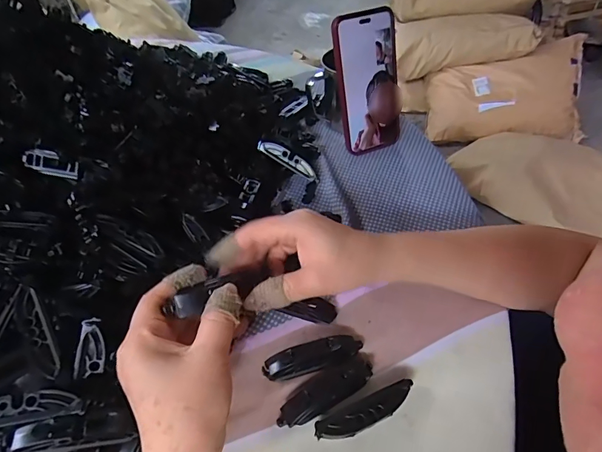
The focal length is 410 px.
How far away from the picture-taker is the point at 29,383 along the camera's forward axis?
0.933 ft

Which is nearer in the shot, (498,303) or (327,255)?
(327,255)

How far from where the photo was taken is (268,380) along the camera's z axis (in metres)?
0.32

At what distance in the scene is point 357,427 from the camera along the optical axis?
284 mm

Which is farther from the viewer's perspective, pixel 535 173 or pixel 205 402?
pixel 535 173

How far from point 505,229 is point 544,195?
1.40m

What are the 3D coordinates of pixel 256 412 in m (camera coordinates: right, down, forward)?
(-0.033, 0.143, 0.310)

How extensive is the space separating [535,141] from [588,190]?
0.964ft

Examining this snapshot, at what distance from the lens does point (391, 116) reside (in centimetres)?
52.6

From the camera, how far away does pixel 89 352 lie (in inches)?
11.53

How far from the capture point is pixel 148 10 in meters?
2.16

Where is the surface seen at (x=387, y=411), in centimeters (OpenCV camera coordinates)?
(6.4, 13.5, 28.9)

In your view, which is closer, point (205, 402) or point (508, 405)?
point (205, 402)

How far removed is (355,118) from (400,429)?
1.177ft

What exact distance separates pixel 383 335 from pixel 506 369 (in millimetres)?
103

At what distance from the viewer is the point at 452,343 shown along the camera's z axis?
340 millimetres

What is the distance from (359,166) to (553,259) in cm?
25.4

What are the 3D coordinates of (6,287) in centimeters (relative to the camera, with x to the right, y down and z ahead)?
(-20.9, 4.5, 30.6)

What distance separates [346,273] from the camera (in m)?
0.30

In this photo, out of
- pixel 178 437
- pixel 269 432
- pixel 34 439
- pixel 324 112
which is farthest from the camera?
pixel 324 112

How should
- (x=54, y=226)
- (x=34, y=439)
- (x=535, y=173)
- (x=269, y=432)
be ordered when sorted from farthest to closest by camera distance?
(x=535, y=173), (x=54, y=226), (x=269, y=432), (x=34, y=439)

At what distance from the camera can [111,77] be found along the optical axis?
0.43 meters

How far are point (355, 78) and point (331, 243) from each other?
0.895 feet
